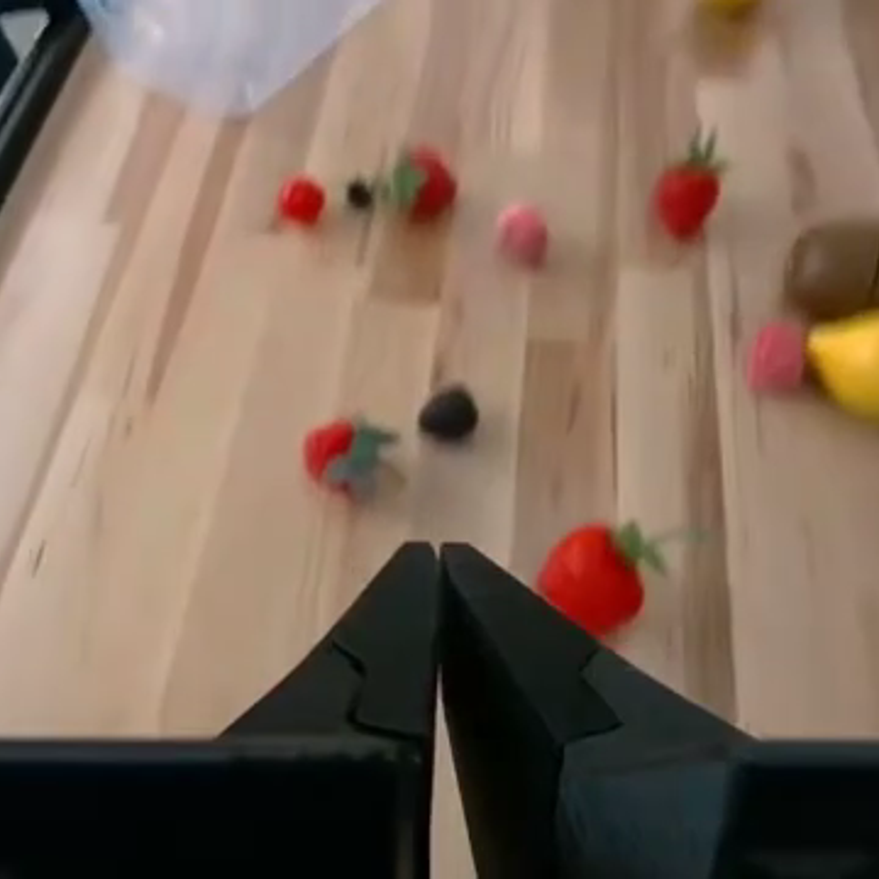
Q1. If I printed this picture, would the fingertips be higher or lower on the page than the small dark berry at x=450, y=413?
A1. lower

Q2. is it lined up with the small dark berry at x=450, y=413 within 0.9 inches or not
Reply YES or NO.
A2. NO

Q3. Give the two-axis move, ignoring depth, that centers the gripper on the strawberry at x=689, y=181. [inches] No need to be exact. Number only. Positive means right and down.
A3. 5, -2

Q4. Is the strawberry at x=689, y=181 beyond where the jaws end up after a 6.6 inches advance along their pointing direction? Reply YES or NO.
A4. YES

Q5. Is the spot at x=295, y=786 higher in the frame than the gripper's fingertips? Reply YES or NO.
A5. NO

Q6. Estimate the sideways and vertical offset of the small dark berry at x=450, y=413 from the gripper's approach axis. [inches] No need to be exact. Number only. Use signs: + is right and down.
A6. 1, 2

